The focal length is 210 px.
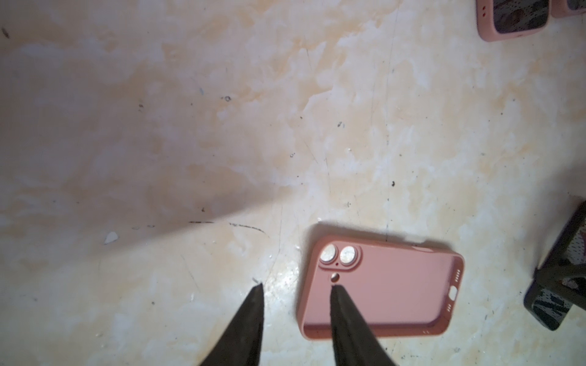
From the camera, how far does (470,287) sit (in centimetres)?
20.8

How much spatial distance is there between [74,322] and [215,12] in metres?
0.184

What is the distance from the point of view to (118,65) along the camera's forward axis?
4.30 inches

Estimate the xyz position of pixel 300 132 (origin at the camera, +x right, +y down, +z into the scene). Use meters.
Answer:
(0.002, -0.031, 0.141)

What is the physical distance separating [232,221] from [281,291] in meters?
0.062

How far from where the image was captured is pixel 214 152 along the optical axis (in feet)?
0.418

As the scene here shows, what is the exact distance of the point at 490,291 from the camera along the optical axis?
0.218 m

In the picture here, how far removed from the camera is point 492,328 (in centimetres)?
22.6

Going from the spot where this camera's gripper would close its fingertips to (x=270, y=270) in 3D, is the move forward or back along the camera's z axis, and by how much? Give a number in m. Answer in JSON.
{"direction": "forward", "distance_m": 0.052}

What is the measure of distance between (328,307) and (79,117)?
0.195 meters

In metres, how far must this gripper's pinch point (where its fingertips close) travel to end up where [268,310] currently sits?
0.070

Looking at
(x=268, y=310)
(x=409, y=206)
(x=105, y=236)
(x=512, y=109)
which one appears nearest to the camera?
(x=105, y=236)

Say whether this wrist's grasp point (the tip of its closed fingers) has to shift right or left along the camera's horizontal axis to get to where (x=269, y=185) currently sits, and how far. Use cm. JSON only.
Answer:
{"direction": "left", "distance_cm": 1.8}

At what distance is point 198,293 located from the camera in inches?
5.28

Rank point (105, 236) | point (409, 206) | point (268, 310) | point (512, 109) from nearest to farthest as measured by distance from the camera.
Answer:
point (105, 236) < point (268, 310) < point (409, 206) < point (512, 109)

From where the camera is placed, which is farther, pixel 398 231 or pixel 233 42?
pixel 398 231

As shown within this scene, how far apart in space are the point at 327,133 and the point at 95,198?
0.467ft

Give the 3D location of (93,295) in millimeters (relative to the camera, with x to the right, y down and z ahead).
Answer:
(-117, 61, 118)

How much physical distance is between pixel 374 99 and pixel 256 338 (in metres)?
0.155

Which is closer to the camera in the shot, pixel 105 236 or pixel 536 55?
pixel 105 236

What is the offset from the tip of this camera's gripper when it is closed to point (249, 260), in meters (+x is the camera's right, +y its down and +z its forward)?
(-0.032, 0.000, 0.047)

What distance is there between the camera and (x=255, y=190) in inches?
5.38

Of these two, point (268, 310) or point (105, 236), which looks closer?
point (105, 236)

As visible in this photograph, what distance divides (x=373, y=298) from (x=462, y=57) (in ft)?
0.668

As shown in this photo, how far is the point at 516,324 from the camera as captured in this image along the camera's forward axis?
0.779 ft

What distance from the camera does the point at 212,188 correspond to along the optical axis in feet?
0.424

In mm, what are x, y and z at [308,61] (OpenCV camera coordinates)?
(7, -74, 137)
